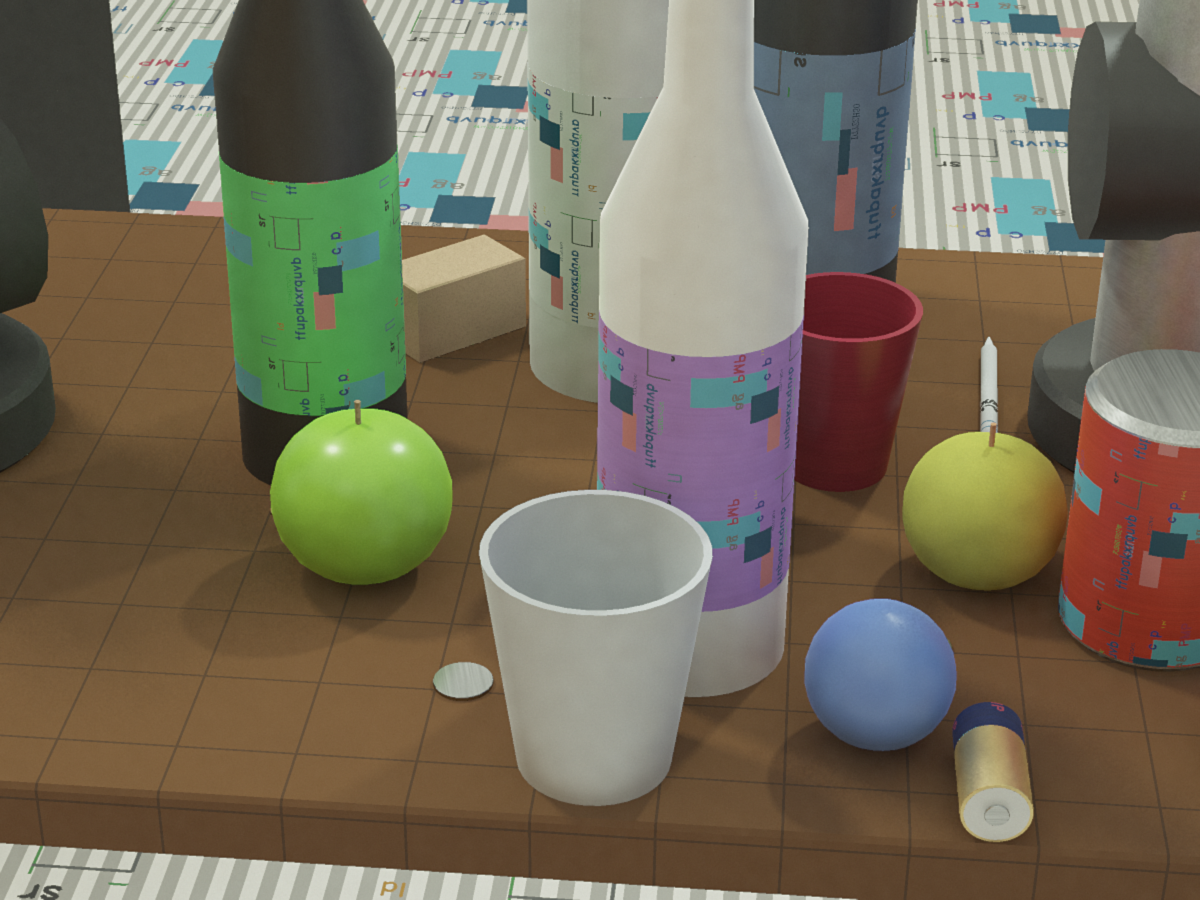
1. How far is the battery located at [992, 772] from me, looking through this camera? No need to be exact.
846 mm
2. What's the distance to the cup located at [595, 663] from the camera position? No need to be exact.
826 mm
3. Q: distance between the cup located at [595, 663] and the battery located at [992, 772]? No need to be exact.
148 mm
